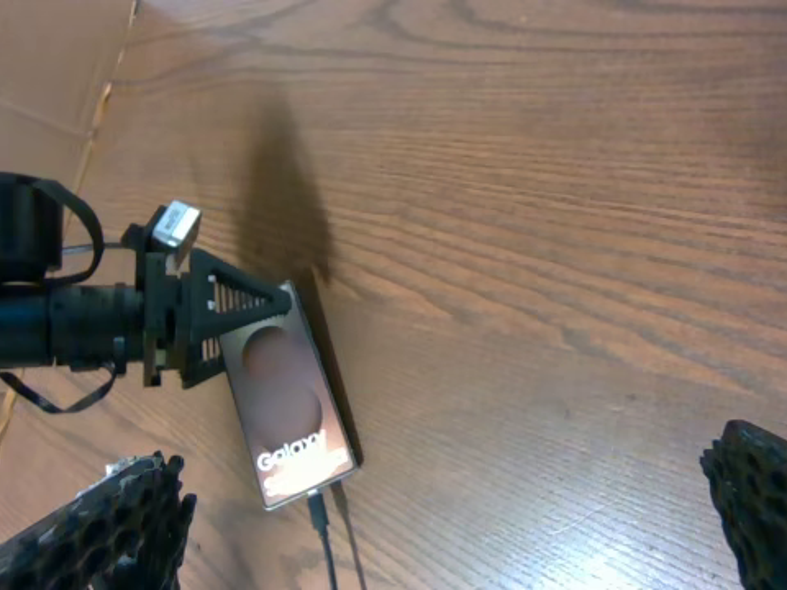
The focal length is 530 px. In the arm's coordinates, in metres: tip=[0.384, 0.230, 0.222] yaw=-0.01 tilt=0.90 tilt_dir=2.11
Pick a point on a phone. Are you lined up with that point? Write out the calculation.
Phone: at (291, 405)
Where the gripper would land if lowered vertically: (666, 469)
Offset right in the image ≈ -0.257 m
Offset up in the image ≈ 0.042 m
Image right, in the arm's axes = (cos(yaw), sin(yaw)) = (cos(-0.01), sin(-0.01)) = (1.000, -0.010)
Image up, in the arm's axes = (-sin(yaw), cos(yaw)) = (0.010, 1.000)
Move = offset right × image right + offset up × image up = -0.257 × (1.000, -0.010) + 0.042 × (0.010, 1.000) = (-0.257, 0.045) m
New position = tip + move = (0.384, 0.230) + (-0.257, 0.045) = (0.127, 0.275) m
Length of the move = √((-0.257)² + 0.045²) = 0.261 m
Lined up (within 0.02 m)? 0.261 ≥ 0.02, so no
